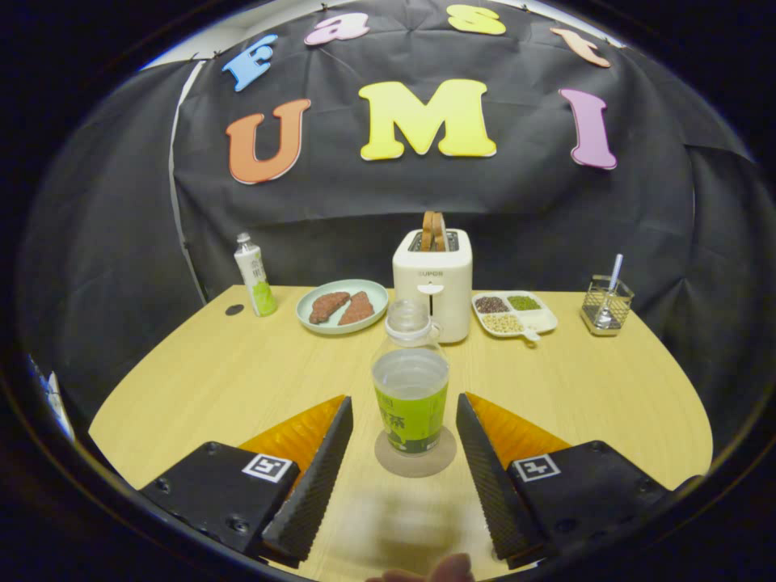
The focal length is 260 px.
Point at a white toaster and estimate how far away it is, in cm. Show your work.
Location: (431, 273)
Opposite edges: (394, 285), (471, 285)
Size in pixels = 471 − 394 = 77 px
True size ≈ 11.0 cm
Distance from the camera = focal length × true size ÷ size in pixels = 260 × 11.0 ÷ 77 = 37.1 cm
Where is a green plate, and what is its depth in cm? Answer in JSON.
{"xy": [352, 285], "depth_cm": 59.1}
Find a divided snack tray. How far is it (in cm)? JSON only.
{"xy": [532, 322], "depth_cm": 42.9}
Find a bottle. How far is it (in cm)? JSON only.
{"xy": [410, 364], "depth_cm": 17.8}
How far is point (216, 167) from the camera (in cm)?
56.2
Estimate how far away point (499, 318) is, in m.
0.446
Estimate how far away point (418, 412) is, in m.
0.185
